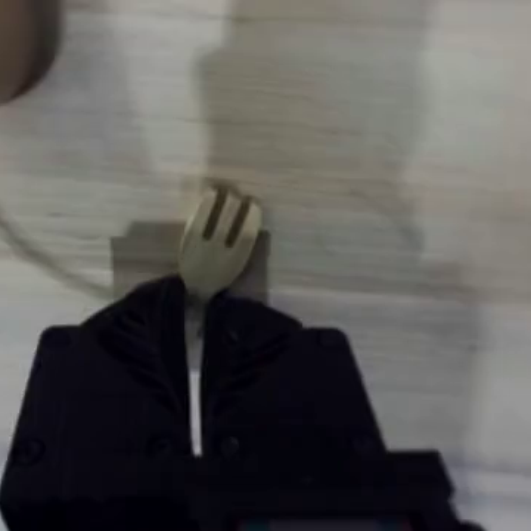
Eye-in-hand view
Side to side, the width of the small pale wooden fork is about 1.0 in.
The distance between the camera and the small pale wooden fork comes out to 7.9 in.
